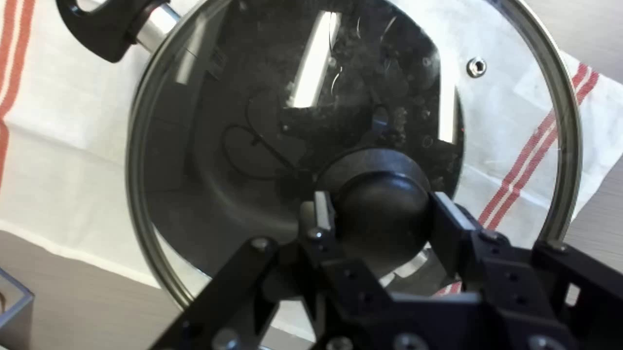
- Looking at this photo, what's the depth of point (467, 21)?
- Approx. 13.0 in.
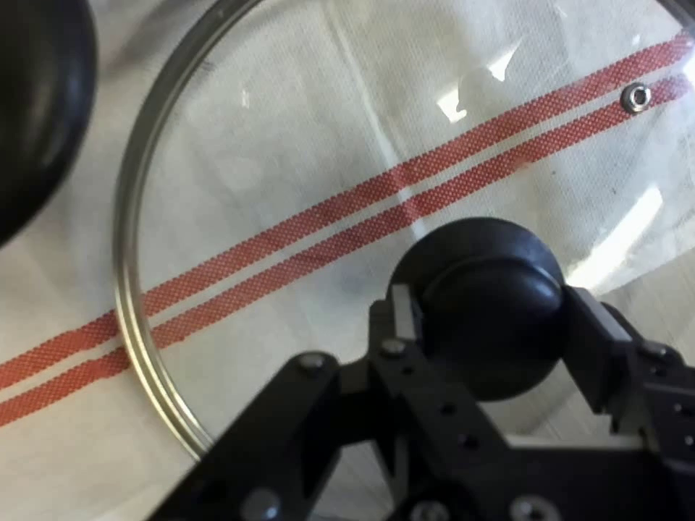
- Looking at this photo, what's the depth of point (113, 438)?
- Approx. 9.4 in.
